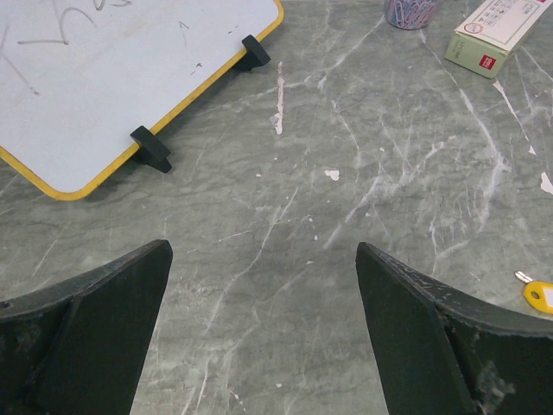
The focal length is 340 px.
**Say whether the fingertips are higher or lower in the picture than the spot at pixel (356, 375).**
higher

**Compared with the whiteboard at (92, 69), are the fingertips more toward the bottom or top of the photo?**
bottom

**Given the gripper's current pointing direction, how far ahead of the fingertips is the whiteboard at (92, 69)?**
17.5 centimetres

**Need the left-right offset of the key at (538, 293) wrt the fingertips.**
17.9 centimetres right

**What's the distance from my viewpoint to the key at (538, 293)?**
23.0 centimetres

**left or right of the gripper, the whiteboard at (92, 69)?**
left

